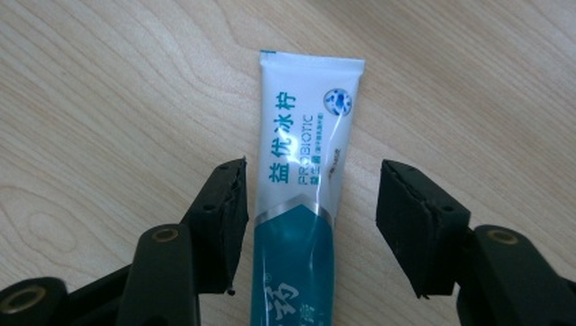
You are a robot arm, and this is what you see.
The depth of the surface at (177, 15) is 5 inches.
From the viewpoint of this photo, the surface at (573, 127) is 6 inches away.
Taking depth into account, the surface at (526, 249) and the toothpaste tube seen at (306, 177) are 3 inches apart.
